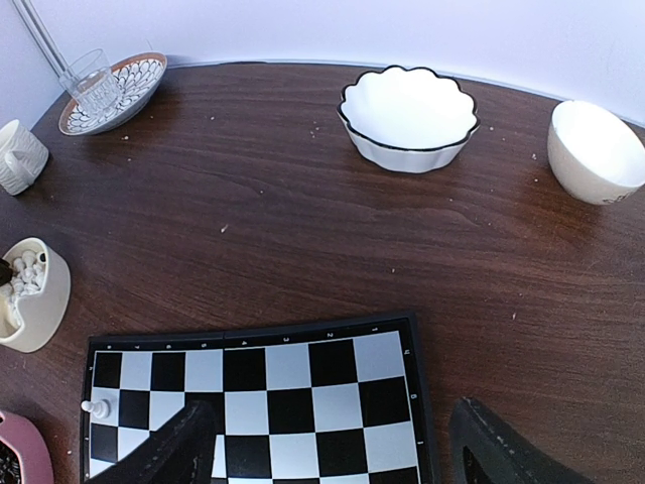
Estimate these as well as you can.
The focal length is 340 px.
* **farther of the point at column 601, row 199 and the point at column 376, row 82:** point at column 376, row 82
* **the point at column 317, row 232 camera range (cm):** 30.0
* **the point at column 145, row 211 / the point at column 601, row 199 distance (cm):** 46.3
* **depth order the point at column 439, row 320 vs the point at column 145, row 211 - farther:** point at column 145, row 211
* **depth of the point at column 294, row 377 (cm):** 22.2
